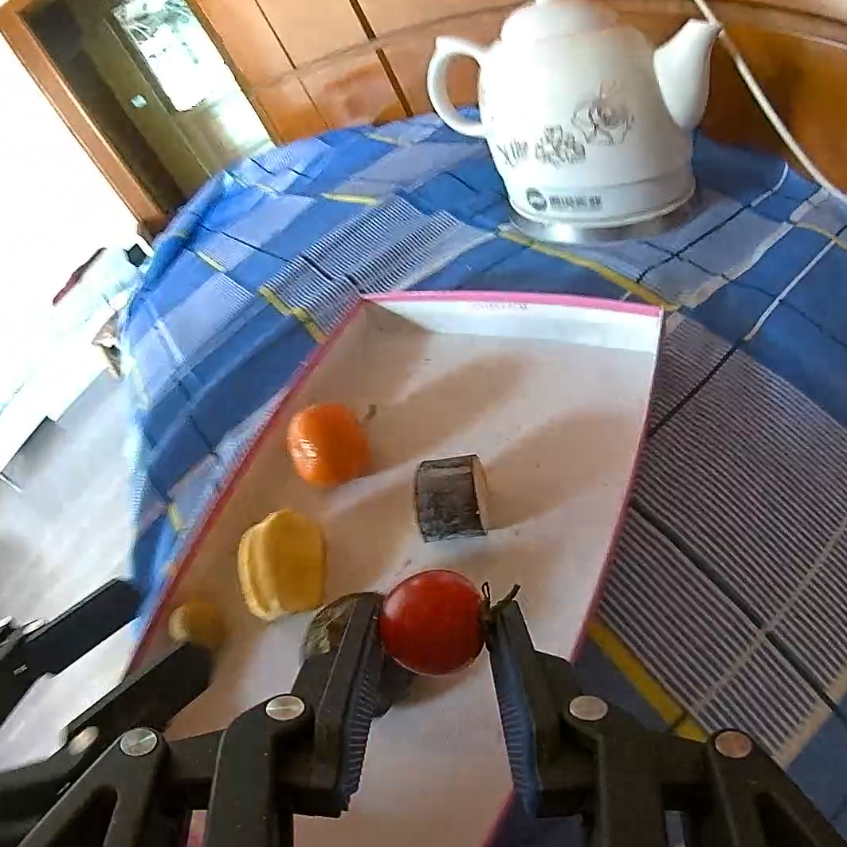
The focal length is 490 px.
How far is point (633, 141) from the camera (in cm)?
22.7
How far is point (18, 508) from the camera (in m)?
1.738
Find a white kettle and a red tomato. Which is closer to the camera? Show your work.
White kettle: pixel (589, 115), depth ≈ 22.0 cm
Red tomato: pixel (429, 623), depth ≈ 10.7 cm
Depths: 10.7 < 22.0
Answer: red tomato
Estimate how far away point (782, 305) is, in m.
0.212
